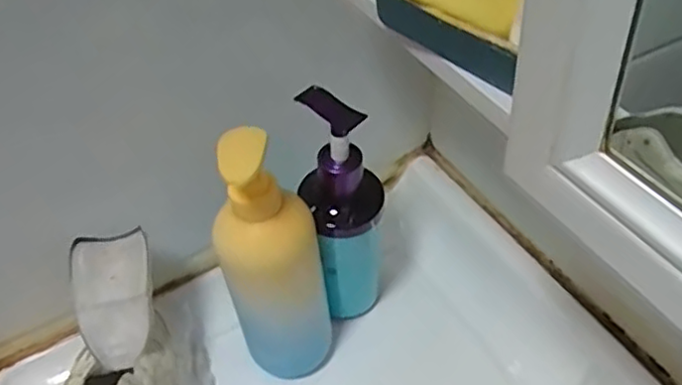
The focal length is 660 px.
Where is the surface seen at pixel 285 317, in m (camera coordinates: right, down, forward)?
(-0.044, 0.100, 0.527)

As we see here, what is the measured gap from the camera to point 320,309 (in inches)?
21.34

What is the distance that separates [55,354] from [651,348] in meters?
0.490

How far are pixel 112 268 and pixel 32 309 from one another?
0.096 meters

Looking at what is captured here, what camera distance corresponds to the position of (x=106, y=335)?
0.510 metres

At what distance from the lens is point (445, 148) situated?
0.679 meters

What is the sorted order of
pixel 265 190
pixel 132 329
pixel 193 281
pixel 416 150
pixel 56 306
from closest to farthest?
pixel 265 190
pixel 132 329
pixel 56 306
pixel 193 281
pixel 416 150

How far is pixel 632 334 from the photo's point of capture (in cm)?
51.1

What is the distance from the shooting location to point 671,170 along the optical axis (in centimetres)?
55.1

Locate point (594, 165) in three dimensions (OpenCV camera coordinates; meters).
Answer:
(0.105, -0.011, 0.272)

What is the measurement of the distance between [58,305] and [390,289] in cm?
29.7

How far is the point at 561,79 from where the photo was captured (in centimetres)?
26.1

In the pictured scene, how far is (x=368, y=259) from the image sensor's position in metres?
0.571

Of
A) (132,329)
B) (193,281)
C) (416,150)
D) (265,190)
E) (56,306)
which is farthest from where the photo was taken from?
(416,150)

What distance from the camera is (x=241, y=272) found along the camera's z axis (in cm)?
47.9

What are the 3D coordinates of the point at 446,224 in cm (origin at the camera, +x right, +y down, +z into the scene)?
(10.3, 3.1, 63.9)

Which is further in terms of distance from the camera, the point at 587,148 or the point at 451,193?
the point at 451,193

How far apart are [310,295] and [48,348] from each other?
244 mm

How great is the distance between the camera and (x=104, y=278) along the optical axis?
0.510 metres

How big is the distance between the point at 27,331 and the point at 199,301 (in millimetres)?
146

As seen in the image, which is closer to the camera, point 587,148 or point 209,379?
point 587,148

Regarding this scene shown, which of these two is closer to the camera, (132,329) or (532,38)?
(532,38)

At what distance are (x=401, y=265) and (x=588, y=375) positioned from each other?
0.632 ft
